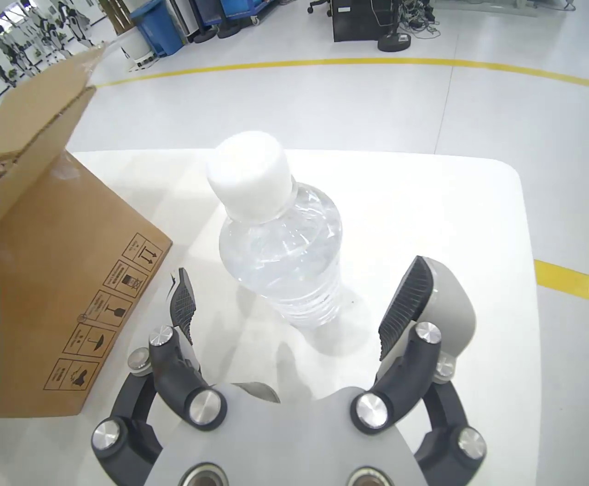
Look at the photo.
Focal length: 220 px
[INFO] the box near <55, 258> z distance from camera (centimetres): 19.4
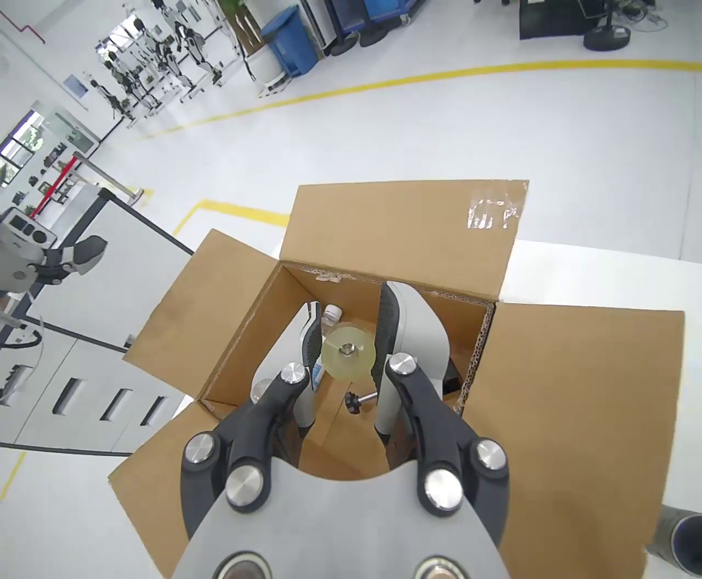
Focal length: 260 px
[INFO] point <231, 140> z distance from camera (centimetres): 268.5
